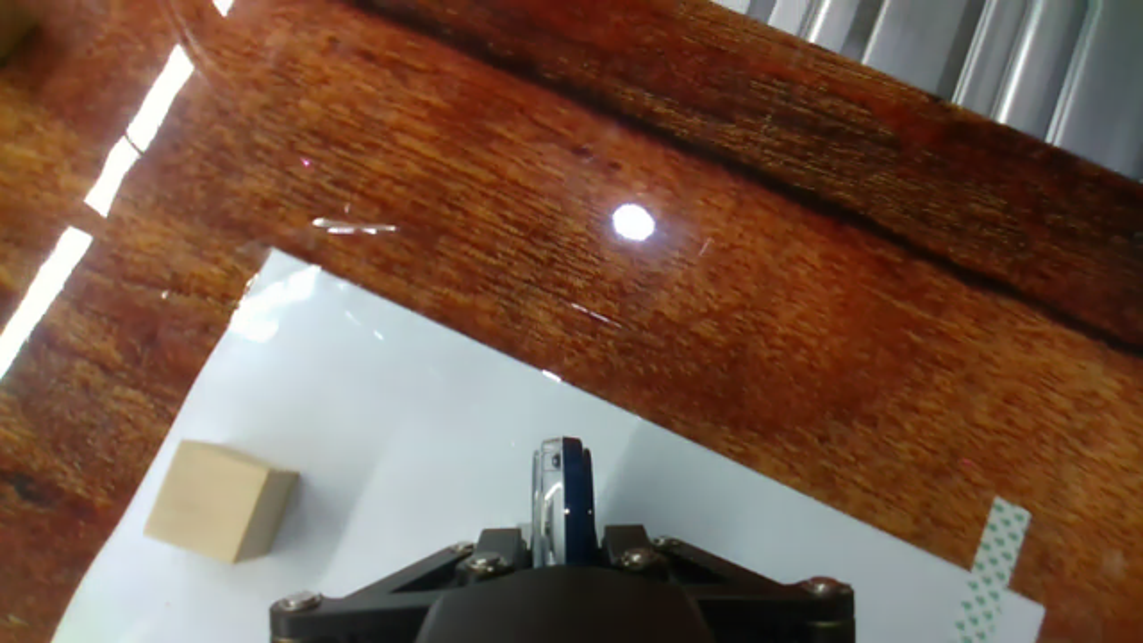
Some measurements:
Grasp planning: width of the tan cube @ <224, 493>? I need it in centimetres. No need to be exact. 4 cm
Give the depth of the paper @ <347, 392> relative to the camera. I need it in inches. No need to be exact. 11 in
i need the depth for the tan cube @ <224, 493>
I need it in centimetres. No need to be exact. 25 cm
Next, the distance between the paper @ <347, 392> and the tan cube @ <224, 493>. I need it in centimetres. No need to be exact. 5 cm
